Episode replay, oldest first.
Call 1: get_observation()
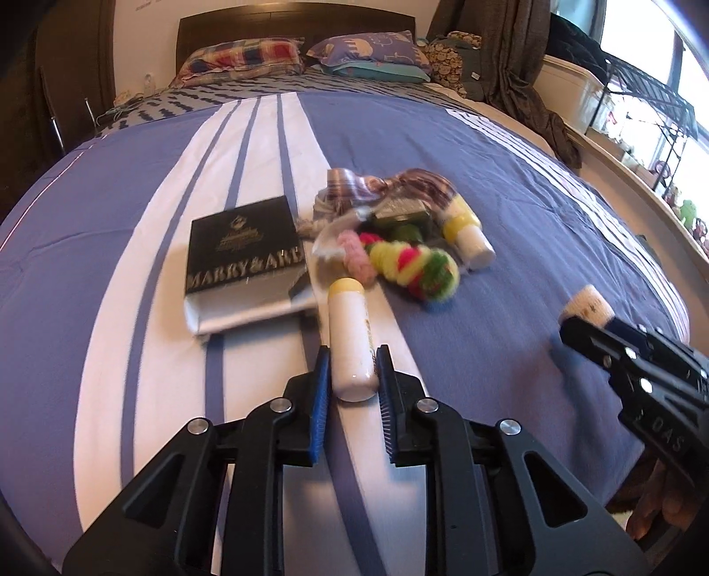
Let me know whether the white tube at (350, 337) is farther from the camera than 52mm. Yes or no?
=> yes
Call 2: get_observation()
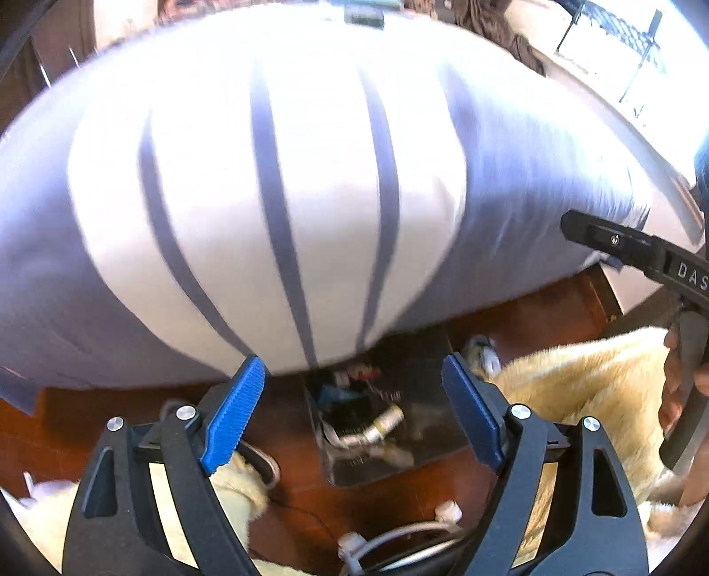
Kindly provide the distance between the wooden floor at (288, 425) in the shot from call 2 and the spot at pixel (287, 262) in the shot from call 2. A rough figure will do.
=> 429mm
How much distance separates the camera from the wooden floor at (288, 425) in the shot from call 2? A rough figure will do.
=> 453mm
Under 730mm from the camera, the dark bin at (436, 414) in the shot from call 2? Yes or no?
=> yes
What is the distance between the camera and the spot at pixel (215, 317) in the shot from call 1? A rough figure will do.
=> 127mm
